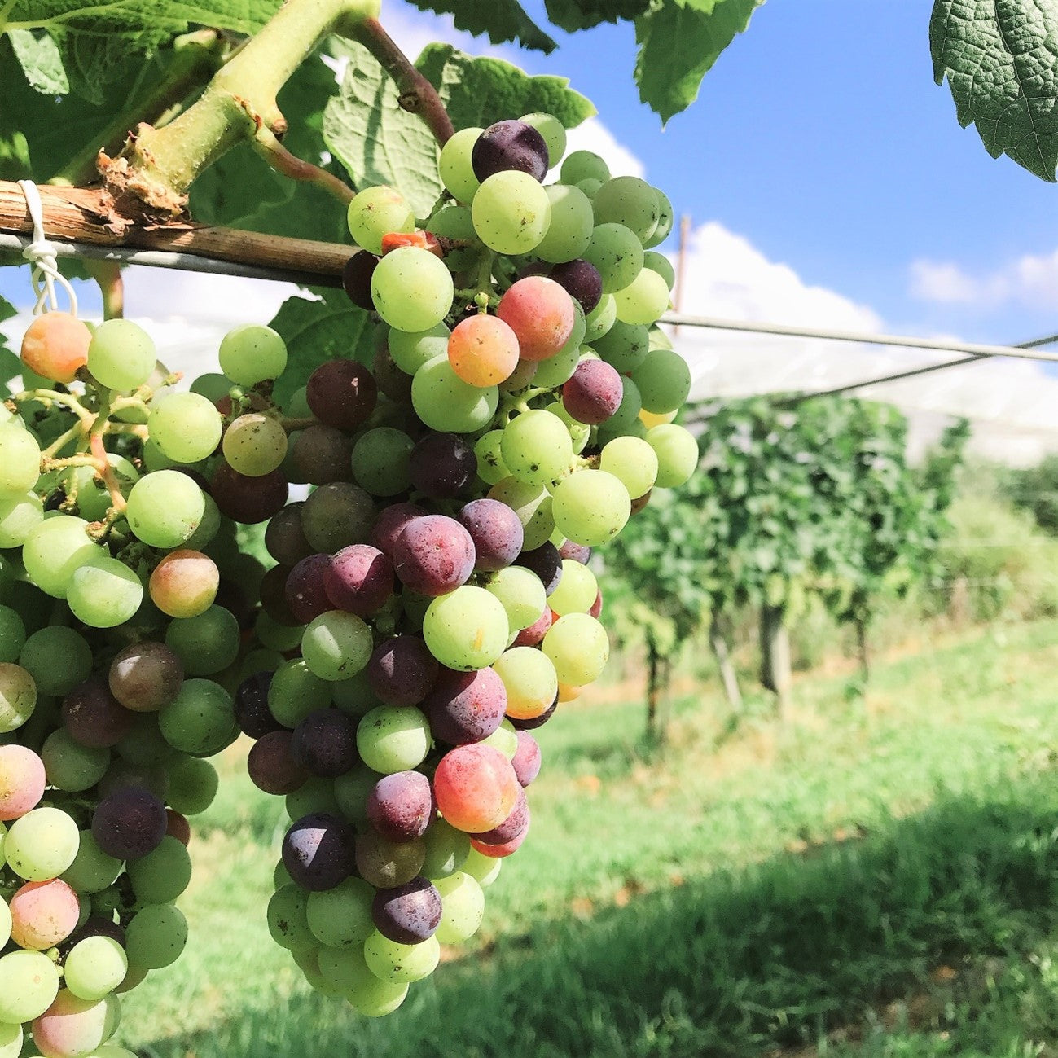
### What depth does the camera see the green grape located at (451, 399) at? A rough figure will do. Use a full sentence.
Along the camera's viewing axis, the green grape located at (451, 399) is 28 cm out.

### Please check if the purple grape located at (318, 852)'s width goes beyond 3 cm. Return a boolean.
False

